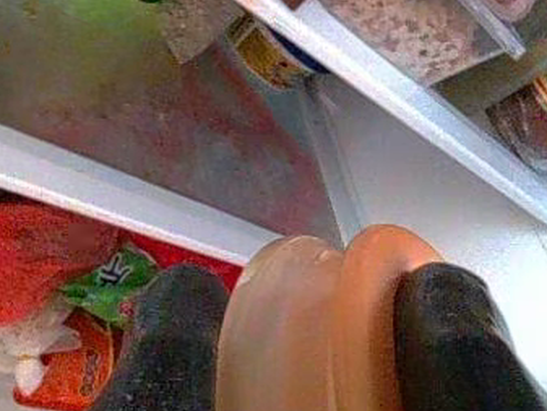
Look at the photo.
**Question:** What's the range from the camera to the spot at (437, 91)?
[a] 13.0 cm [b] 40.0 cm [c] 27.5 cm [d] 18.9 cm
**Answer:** b

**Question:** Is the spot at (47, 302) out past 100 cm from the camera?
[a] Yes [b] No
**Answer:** b

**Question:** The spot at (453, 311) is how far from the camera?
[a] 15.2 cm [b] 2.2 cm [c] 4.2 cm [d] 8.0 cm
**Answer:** d

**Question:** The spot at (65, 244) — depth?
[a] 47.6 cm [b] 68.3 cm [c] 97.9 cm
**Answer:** a

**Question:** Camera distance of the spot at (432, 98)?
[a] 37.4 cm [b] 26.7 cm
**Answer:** a

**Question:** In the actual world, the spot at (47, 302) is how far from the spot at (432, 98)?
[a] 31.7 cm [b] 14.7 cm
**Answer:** a

